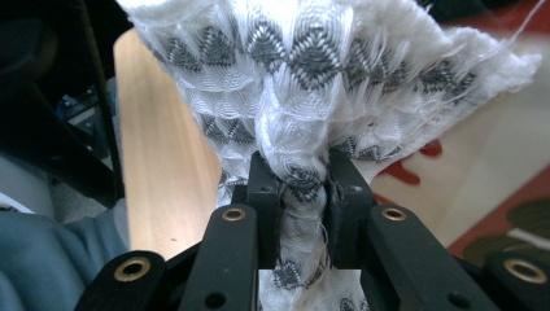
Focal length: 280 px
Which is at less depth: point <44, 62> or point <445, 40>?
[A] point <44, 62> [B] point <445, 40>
B
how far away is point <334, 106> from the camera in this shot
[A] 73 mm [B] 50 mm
A
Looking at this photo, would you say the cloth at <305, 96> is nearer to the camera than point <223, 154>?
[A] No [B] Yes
B
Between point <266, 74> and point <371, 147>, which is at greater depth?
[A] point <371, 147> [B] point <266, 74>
A
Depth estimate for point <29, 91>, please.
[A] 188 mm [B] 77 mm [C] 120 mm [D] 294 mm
D
